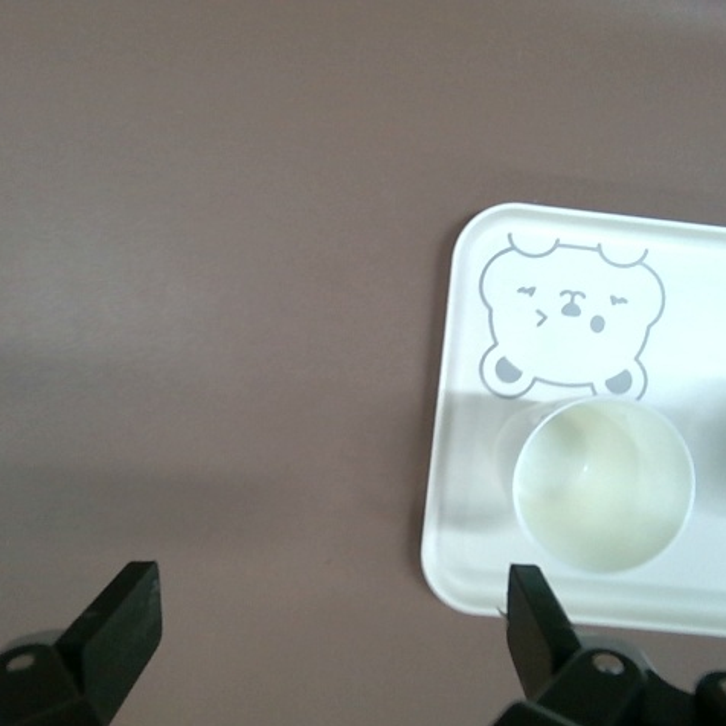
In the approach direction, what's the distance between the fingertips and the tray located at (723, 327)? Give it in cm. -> Close to 17.0 cm.
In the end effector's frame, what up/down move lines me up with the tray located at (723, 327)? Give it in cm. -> Move the gripper 7.3 cm up.
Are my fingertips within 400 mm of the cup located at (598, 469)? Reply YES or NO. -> YES
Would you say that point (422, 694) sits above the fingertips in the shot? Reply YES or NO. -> NO.
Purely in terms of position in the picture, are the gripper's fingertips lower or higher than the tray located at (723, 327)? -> In the picture, the gripper's fingertips appear lower than the tray located at (723, 327).
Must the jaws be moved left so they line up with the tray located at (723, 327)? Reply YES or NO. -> NO
